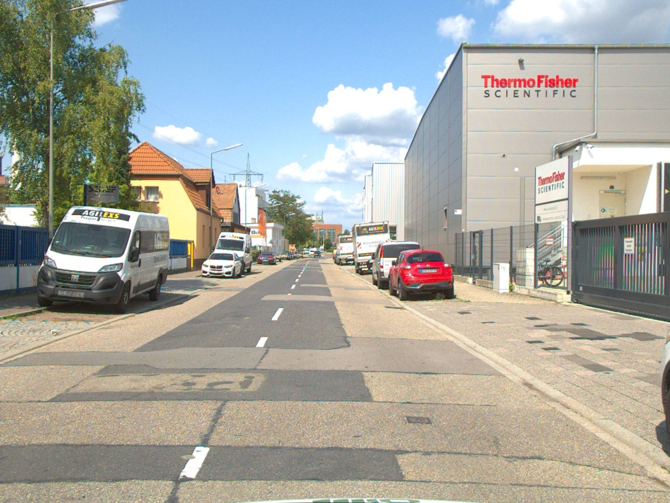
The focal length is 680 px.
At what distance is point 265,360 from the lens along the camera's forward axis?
9108mm

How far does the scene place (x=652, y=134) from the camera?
31.7 metres

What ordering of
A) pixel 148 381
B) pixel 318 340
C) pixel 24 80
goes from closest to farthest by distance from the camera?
1. pixel 148 381
2. pixel 318 340
3. pixel 24 80

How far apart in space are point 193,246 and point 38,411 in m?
40.8

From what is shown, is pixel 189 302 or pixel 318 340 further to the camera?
pixel 189 302

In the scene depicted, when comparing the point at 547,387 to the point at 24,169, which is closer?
the point at 547,387

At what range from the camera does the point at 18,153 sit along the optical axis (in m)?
24.8

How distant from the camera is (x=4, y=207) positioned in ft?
144

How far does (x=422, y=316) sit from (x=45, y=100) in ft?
47.5

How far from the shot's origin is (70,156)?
21.6 metres

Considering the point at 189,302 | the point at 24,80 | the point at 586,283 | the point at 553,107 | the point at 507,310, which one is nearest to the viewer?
the point at 507,310

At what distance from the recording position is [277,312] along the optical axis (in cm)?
1594

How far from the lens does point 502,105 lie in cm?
3191

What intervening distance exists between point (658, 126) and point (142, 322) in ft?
87.9

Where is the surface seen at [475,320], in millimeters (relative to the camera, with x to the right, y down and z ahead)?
(3058, 1414, 14701)

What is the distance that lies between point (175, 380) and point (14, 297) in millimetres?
12756

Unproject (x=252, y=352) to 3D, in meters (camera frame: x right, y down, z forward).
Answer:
(-1.20, 1.40, 9.84)

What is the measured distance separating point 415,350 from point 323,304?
8797 millimetres

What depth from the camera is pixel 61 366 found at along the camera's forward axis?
28.9 feet

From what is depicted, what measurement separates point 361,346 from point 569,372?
3.34 meters

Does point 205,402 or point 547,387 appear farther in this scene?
point 547,387

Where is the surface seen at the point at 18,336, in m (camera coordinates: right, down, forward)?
(-5.41, 1.39, 11.53)

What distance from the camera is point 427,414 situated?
20.8 feet
